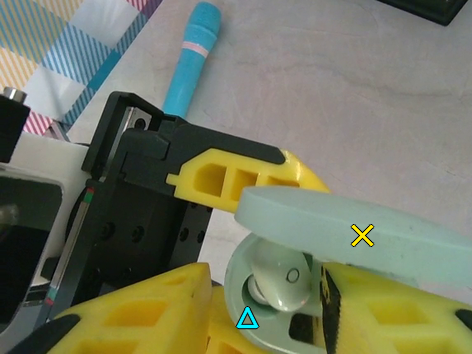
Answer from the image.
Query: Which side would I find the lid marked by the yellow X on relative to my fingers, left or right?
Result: right
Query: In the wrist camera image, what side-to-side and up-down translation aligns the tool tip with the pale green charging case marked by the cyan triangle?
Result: left: 0.5 cm, down: 1.2 cm
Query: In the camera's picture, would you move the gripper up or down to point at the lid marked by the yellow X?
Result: up
